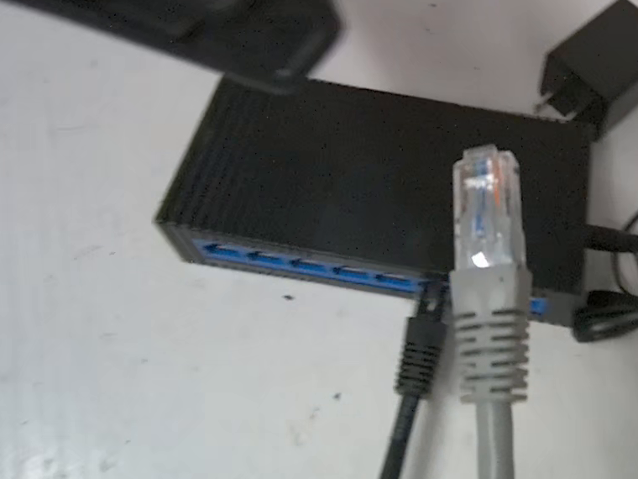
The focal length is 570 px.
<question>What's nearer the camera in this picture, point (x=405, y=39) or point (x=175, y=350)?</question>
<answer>point (x=175, y=350)</answer>
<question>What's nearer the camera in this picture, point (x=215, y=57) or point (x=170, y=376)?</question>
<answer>point (x=215, y=57)</answer>
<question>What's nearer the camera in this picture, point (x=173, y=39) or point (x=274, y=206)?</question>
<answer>point (x=173, y=39)</answer>
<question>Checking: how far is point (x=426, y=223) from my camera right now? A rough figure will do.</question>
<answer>19cm</answer>
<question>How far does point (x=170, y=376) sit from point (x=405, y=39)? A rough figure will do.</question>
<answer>16cm</answer>
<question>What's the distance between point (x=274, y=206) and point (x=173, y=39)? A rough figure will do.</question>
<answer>11cm</answer>
